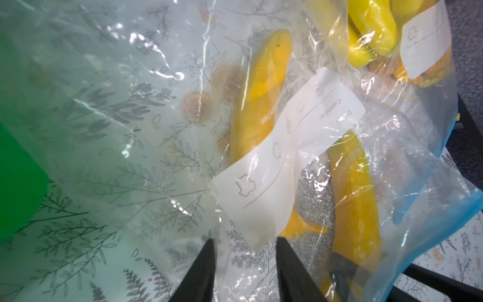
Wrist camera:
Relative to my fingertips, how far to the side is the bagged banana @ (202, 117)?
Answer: 0.036 metres left
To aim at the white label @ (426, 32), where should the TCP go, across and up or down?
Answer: 0.182 metres right, then 0.110 metres up
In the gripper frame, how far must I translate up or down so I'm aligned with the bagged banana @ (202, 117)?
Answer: 0.045 metres up
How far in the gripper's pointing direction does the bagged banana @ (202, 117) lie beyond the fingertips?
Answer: around 0.081 metres
